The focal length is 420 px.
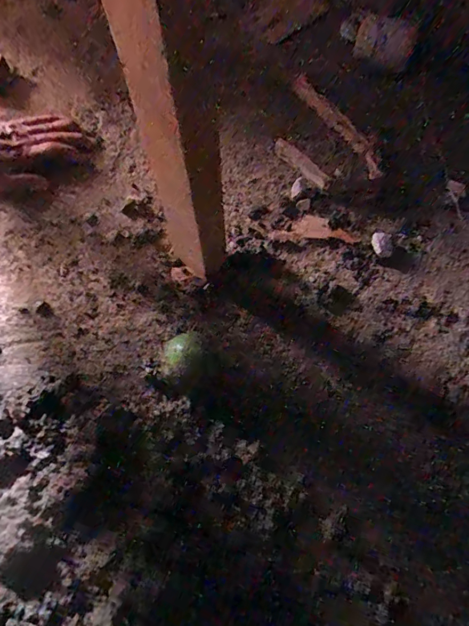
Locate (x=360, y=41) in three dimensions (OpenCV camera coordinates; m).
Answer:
(0.065, -0.140, 0.217)

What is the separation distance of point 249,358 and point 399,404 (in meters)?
0.17

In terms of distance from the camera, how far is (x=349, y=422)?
0.45m

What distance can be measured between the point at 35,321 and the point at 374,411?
0.40 metres

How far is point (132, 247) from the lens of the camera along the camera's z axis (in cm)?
52.3

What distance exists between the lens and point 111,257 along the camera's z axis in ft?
1.71

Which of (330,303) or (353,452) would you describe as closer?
(353,452)

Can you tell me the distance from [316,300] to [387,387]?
12.5 centimetres

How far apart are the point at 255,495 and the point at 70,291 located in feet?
1.02

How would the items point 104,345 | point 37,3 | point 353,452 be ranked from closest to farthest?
point 353,452 < point 104,345 < point 37,3

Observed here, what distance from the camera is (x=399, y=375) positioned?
46.3 cm

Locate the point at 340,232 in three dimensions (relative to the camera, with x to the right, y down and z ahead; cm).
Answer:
(12.9, -9.8, 51.2)

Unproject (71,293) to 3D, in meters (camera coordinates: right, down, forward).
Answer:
(-0.195, -0.023, 0.501)

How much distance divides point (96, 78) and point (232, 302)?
374 mm

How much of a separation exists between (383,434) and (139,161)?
45.0 cm

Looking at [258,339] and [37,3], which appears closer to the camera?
[258,339]

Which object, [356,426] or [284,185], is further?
[284,185]

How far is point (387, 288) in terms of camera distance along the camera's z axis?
491mm

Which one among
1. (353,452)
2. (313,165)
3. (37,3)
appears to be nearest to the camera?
(353,452)

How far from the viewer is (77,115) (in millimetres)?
590

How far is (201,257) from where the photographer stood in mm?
511

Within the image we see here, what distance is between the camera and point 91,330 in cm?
48.5

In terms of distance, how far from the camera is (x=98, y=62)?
57.6cm
